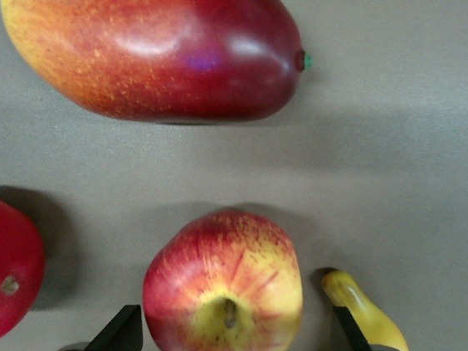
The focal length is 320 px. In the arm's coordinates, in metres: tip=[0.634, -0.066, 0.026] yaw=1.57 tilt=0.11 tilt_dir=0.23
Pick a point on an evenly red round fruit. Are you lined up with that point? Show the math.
Evenly red round fruit: at (8, 270)
Going straight down, the gripper lands at: (236, 324)
Gap right in the image ≈ -0.099 m
Gap up in the image ≈ 0.039 m
Image right, in the arm's axes = (cos(yaw), sin(yaw)) = (cos(1.57), sin(1.57)) = (0.001, 1.000)
Image up, in the arm's axes = (-sin(yaw), cos(yaw)) = (-1.000, 0.001)
Move = gap right × image right + gap up × image up = -0.099 × (0.001, 1.000) + 0.039 × (-1.000, 0.001) = (-0.039, -0.099) m
Target = tip + move = (0.634, -0.066) + (-0.039, -0.099) = (0.595, -0.165) m
Length of the move = √((-0.039)² + (-0.099)²) = 0.106 m
Lined up (within 0.02 m)? 0.106 ≥ 0.02, so no
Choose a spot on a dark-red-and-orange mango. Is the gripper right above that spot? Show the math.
Dark-red-and-orange mango: at (153, 54)
Going straight down, the gripper lands at: (236, 324)
Gap right in the image ≈ -0.024 m
Gap up in the image ≈ 0.122 m
Image right, in the arm's axes = (cos(yaw), sin(yaw)) = (cos(1.57), sin(1.57)) = (0.001, 1.000)
Image up, in the arm's axes = (-sin(yaw), cos(yaw)) = (-1.000, 0.001)
Move = gap right × image right + gap up × image up = -0.024 × (0.001, 1.000) + 0.122 × (-1.000, 0.001) = (-0.122, -0.024) m
Target = tip + move = (0.634, -0.066) + (-0.122, -0.024) = (0.512, -0.090) m
Length of the move = √((-0.122)² + (-0.024)²) = 0.124 m
Lined up (within 0.02 m)? 0.124 ≥ 0.02, so no
